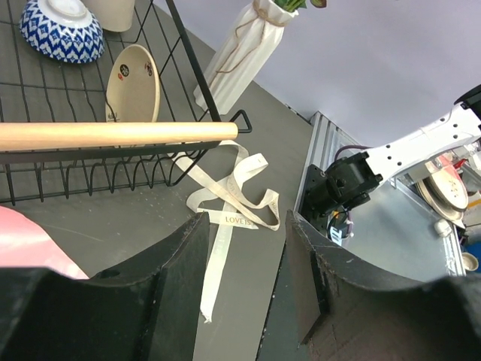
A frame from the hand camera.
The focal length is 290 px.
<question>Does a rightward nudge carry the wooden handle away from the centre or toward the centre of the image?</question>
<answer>toward the centre</answer>
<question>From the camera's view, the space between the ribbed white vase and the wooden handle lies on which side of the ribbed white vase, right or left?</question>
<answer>left</answer>
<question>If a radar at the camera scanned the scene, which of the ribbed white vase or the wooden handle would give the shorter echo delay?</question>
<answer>the wooden handle</answer>
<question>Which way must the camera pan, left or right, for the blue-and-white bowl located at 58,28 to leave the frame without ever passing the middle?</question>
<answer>right</answer>
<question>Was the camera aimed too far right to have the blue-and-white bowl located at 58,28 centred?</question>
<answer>yes</answer>
